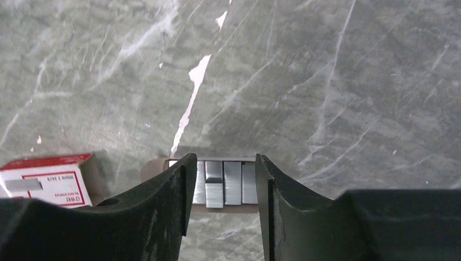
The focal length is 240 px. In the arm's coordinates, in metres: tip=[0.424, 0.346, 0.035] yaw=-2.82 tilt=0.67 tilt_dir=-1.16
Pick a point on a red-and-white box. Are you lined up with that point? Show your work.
Red-and-white box: pixel (56, 179)
Going straight down, the gripper lands at: (229, 147)
Offset right in the image ≈ -0.125 m
Offset up in the image ≈ -0.022 m
Image right, in the arm's axes = (cos(yaw), sin(yaw)) = (cos(-2.82), sin(-2.82)) = (-0.949, -0.316)
Image up, in the arm's axes = (-sin(yaw), cos(yaw)) = (0.316, -0.949)
Move = offset right × image right + offset up × image up = -0.125 × (-0.949, -0.316) + (-0.022) × (0.316, -0.949) = (0.112, 0.060) m
Target = tip + move = (0.424, 0.346) + (0.112, 0.060) = (0.536, 0.406) m
Length of the move = √(0.112² + 0.060²) = 0.127 m
Lined up (within 0.02 m)? 0.127 ≥ 0.02, so no
